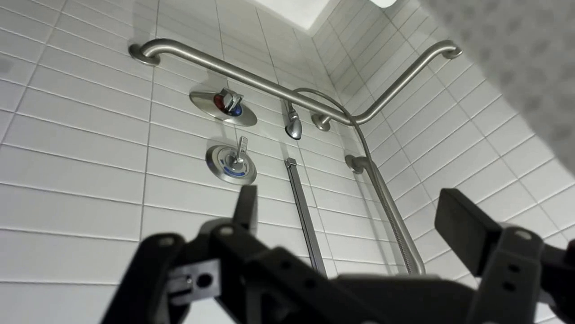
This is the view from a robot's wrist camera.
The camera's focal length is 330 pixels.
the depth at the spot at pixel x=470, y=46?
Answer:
Roughly 946 mm.
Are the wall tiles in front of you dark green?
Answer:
No, they're white.
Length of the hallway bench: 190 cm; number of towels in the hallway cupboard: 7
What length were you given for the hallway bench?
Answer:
190 cm
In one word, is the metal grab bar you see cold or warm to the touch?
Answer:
Unknown
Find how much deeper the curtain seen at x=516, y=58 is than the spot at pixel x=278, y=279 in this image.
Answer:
Roughly 750 mm.
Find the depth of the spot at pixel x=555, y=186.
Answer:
Roughly 775 mm.
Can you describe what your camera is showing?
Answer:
A tiled shower seen from below, with metal grab bars, a hand shower and round control plates on the wall, and black gripper parts in the foreground.
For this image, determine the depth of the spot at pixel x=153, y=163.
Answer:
Roughly 690 mm.
